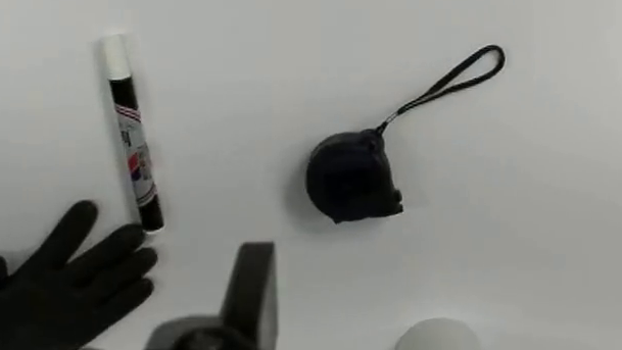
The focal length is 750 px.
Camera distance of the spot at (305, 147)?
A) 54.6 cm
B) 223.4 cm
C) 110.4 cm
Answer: A
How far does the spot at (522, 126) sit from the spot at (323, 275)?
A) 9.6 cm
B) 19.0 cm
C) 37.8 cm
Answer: B
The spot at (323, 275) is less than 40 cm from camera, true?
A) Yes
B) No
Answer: B
